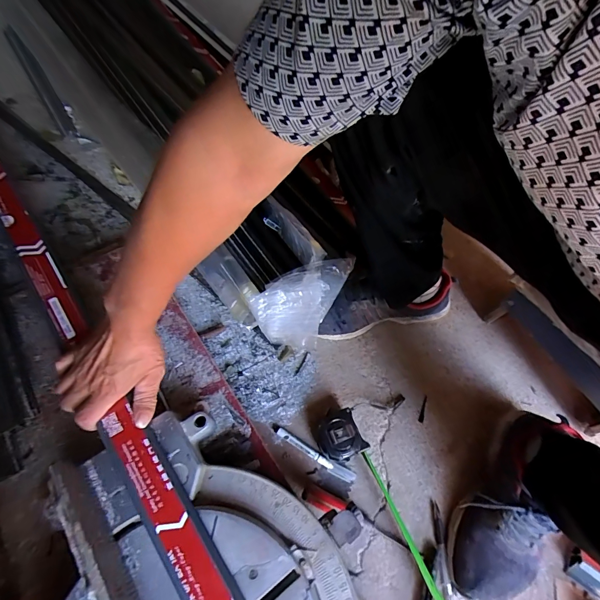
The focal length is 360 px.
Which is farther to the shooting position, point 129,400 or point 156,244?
point 129,400

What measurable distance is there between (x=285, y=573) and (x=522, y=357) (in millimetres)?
551

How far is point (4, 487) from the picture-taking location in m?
0.46

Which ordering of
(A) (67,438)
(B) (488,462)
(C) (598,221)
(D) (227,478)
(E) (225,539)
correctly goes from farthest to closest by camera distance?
(B) (488,462), (A) (67,438), (D) (227,478), (E) (225,539), (C) (598,221)

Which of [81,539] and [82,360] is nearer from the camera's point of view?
[81,539]

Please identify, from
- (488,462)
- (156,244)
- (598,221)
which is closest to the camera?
(598,221)

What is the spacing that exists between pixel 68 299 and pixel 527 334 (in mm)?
737

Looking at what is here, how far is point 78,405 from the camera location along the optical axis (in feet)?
1.38

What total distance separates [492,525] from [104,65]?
120.8cm

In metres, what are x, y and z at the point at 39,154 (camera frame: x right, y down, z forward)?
(-0.551, -0.307, 0.754)

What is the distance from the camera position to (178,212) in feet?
1.01

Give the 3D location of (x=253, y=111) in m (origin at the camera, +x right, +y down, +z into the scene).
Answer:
(-0.032, -0.129, 0.244)

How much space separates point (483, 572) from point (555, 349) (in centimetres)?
35.3

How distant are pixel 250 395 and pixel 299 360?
0.10 metres

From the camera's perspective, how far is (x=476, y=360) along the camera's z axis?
660mm

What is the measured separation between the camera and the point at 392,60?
8.19 inches

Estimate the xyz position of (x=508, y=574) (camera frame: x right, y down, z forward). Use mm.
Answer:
(272, 357, 466)

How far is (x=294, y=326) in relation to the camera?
57.8 centimetres

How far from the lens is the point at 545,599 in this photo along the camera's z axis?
1.610 feet

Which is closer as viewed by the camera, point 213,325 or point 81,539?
point 81,539

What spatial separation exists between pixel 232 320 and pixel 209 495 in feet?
0.95

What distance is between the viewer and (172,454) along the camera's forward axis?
43.6 cm

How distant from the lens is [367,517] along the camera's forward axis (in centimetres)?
51.8
